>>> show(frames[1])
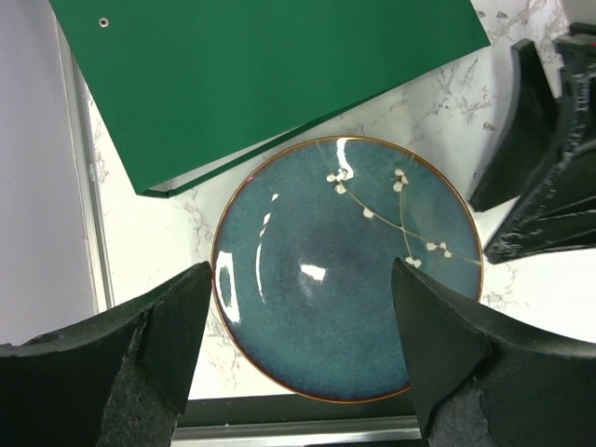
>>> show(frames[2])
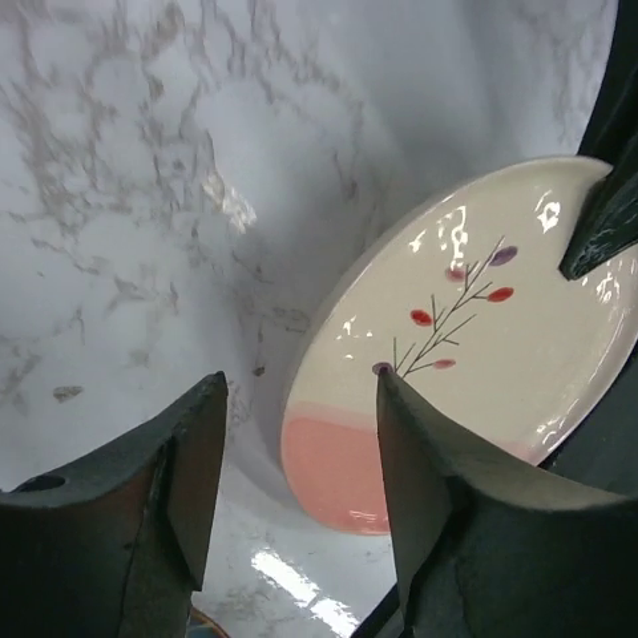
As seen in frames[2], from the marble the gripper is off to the right.
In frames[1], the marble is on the right.
